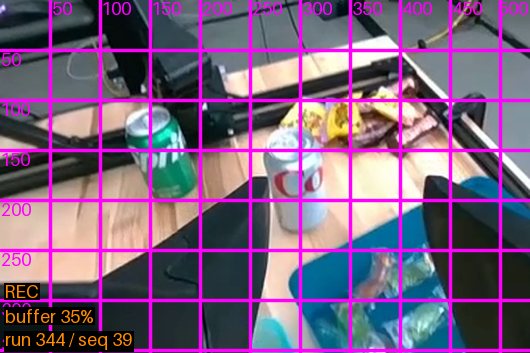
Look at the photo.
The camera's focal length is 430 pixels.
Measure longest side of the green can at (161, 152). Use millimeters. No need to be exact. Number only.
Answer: 127
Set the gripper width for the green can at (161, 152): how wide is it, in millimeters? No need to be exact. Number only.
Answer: 65
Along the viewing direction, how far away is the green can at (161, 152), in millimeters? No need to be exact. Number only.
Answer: 521
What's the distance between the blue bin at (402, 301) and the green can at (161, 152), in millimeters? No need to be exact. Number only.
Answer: 322
